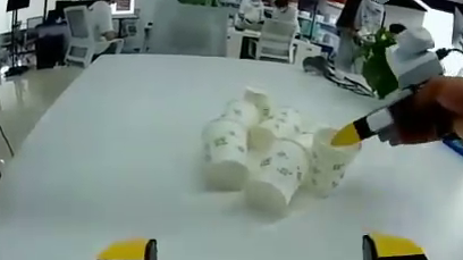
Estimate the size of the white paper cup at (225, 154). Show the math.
True size ≈ 10.0 cm
Edge pixels: (225, 119), (225, 190)
Apparent size = 190 − 119 = 71 px
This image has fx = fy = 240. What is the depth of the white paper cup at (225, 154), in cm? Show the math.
Depth = focal length × true size / apparent size = 240 × 10.0 / 71 = 33.8 cm
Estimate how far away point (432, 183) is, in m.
0.407
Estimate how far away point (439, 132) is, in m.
0.244
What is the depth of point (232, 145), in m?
0.310
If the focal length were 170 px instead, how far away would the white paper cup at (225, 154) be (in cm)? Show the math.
Depth = focal length × true size / apparent size = 170 × 10.0 / 71 = 23.9 cm
